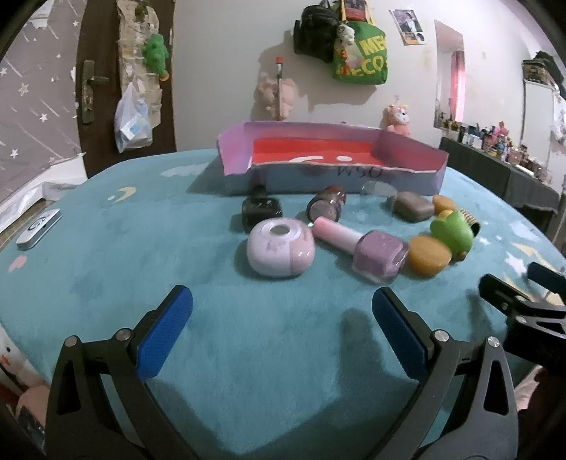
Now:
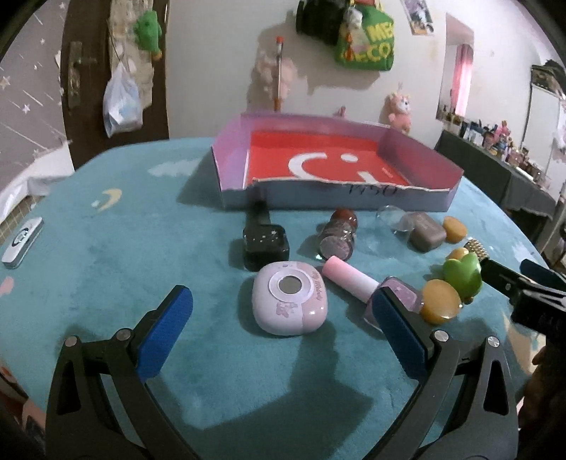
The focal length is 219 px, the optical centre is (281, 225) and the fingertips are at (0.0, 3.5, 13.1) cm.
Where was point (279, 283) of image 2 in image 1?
[270, 228]
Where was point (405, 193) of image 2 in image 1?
[392, 175]
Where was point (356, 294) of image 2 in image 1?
[343, 247]
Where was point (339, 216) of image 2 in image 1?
[328, 189]
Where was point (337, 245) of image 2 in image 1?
[325, 209]
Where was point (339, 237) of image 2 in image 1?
[326, 202]
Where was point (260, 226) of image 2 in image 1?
[258, 199]
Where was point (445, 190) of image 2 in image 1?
[432, 171]
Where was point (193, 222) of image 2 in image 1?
[201, 204]
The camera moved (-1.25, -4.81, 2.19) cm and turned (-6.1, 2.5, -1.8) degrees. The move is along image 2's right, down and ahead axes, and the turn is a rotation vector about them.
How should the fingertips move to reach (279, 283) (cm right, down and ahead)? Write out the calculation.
Match in image 1: (270, 228)
Lens distortion: small
Without the rotation = (270, 228) rotated by (6.1, -2.5, 1.8) degrees = (261, 204)
Parallax in y = 204 - 283 = -79 px
Pixels from centre = 204 - 225 = -21 px
Depth = (focal length × move down - pixels from centre × move ahead) / parallax = (219 × (-4.81) - (-21) × 2.19) / (-79) = (-1053.39 - (-45.99)) / (-79) = -1007.4 / (-79) = 12.8 cm
Right of the camera = (x - centre x) × depth / focal length = (279 - 281) × 12.8 / 219 = -0.1 cm
Down from the camera = (y - centre y) × depth / focal length = (283 - 225) × 12.8 / 219 = 3.4 cm
From the fingertips = (right, down, depth) - fingertips = (-0.1, 3.4, 12.8) - (0.0, 3.5, 13.1) = (-0.1, -0.1, -0.3) cm
Between the fingers? yes
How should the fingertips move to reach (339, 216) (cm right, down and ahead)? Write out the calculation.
Match in image 1: (328, 189)
Lens distortion: small
Without the rotation = (328, 189) rotated by (6.1, -2.5, 1.8) degrees = (321, 166)
Parallax in y = 166 - 216 = -50 px
Pixels from centre = 166 - 225 = -59 px
Depth = (focal length × move down - pixels from centre × move ahead) / parallax = (219 × (-4.81) - (-59) × 2.19) / (-50) = (-1053.39 - (-129.21)) / (-50) = -924.18 / (-50) = 18.5 cm
Right of the camera = (x - centre x) × depth / focal length = (339 - 281) × 18.5 / 219 = 4.9 cm
Down from the camera = (y - centre y) × depth / focal length = (216 - 225) × 18.5 / 219 = -0.8 cm
From the fingertips = (right, down, depth) - fingertips = (4.9, -0.8, 18.5) - (0.0, 3.5, 13.1) = (4.9, -4.3, 5.4) cm
Between the fingers? no
